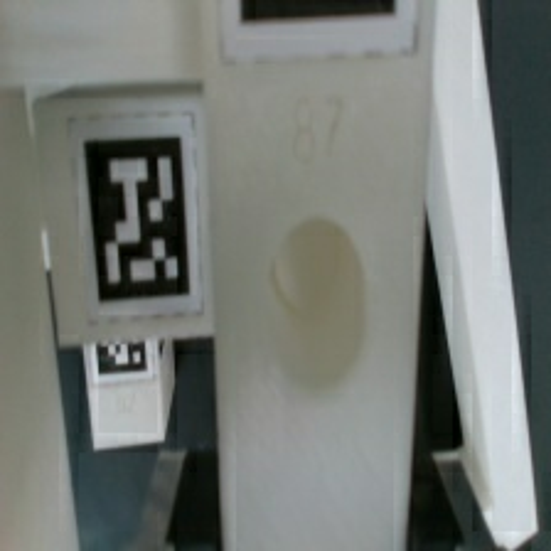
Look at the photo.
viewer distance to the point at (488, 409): 17.8 cm
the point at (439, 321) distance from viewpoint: 20.1 cm
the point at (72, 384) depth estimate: 19.8 cm
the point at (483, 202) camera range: 16.1 cm
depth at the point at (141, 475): 21.0 cm
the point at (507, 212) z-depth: 19.6 cm
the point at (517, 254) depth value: 20.0 cm
